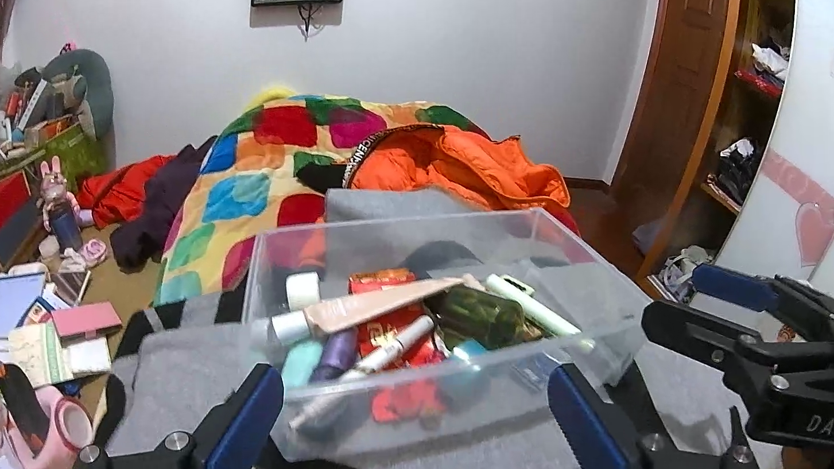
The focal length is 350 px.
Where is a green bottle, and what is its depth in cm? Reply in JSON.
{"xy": [488, 318], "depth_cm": 22.6}
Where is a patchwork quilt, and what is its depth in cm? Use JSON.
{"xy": [242, 186], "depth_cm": 60.7}
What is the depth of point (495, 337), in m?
0.227
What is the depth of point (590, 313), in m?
0.270
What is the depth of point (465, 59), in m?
1.569
